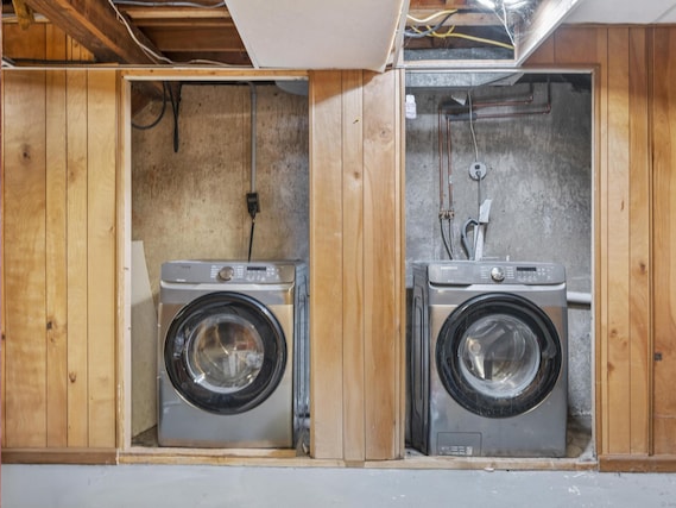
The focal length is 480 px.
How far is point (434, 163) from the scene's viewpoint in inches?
115

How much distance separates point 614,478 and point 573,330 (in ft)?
3.22

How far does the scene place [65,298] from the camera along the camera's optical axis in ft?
7.34

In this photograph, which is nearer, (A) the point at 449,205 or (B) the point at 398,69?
(B) the point at 398,69

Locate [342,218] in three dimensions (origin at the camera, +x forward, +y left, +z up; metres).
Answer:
(2.18, -0.02, 0.16)

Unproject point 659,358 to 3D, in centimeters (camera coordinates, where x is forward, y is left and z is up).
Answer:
(213, -145, -47)

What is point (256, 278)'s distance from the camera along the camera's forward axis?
89.0 inches

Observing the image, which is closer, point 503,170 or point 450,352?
point 450,352

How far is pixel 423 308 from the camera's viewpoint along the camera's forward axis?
7.43 ft

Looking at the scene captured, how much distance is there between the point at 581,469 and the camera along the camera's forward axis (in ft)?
6.99

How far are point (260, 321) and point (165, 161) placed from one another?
1.33 metres

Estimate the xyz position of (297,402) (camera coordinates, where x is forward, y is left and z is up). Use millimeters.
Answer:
(2336, 197, -725)

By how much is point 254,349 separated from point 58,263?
3.25ft

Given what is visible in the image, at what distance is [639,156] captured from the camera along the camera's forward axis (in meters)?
2.13

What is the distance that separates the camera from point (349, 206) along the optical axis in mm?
2183

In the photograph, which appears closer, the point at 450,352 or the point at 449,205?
the point at 450,352

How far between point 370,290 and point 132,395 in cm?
143

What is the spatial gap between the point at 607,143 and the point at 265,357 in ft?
6.06

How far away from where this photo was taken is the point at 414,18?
215cm

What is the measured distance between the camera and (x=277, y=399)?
2253mm

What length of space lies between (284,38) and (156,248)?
1654 millimetres
